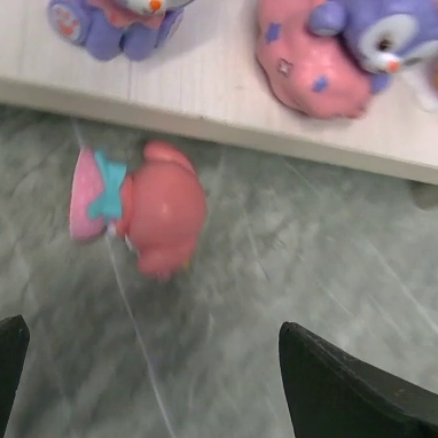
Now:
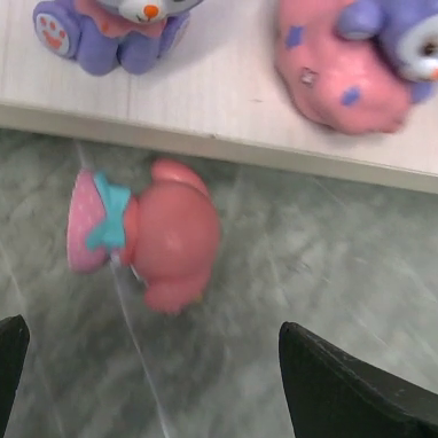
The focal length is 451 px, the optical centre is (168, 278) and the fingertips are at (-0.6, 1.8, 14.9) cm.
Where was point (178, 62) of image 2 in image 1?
[172, 52]
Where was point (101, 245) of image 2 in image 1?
[100, 215]
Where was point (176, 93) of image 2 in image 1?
[170, 78]
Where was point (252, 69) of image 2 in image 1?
[236, 60]
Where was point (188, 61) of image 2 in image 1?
[181, 51]
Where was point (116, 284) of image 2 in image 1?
[111, 255]
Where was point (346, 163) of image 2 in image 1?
[318, 145]
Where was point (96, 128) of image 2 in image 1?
[101, 107]
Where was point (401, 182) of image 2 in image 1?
[367, 165]
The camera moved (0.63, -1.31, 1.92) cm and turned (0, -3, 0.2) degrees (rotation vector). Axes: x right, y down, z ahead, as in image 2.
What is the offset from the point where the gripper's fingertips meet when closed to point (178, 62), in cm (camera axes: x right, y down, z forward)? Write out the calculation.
Same point in image 1: (172, 52)
Lens distortion: small
Corrected for the turn = (172, 52) rotated by (0, 3, -0.2) degrees = (195, 52)
Disparity in x = 195 - 178 = 17 px
Pixels from centre = 195 - 168 = 27 px
Depth = (focal length · move right - pixels from centre · move ahead) / disparity = (451 · 0.63 - 27 · 1.92) / 17 = (284.13 - 51.84) / 17 = 232.29 / 17 = 13.7 cm
Right of the camera = (x - centre x) · depth / focal length = (178 - 168) · 13.7 / 451 = 0.3 cm
Down from the camera = (y - centre y) · depth / focal length = (62 - 278) · 13.7 / 451 = -6.6 cm
Offset = (right, down, depth) - fingertips = (0.3, -6.6, 13.7) - (-0.6, 1.8, 14.9) = (0.9, -8.4, -1.2) cm
Is that point where the fingertips would close? no
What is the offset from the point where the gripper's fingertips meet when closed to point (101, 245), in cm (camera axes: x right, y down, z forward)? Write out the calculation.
Same point in image 1: (100, 215)
Lens distortion: small
Corrected for the turn = (100, 215) rotated by (0, 3, -0.2) degrees = (124, 216)
Disparity in y = 216 - 245 = -29 px
Pixels from centre = 216 - 278 = -62 px
Depth = (focal length · move down - pixels from centre · move ahead) / disparity = (451 · (-1.31) - (-62) · 1.92) / (-29) = (-590.81 - (-119.04)) / (-29) = -471.77 / (-29) = 16.3 cm
Right of the camera = (x - centre x) · depth / focal length = (101 - 168) · 16.3 / 451 = -2.4 cm
Down from the camera = (y - centre y) · depth / focal length = (245 - 278) · 16.3 / 451 = -1.2 cm
Offset = (right, down, depth) - fingertips = (-2.4, -1.2, 16.3) - (-0.6, 1.8, 14.9) = (-1.8, -3.0, 1.4) cm
Is that point where the fingertips would close? no
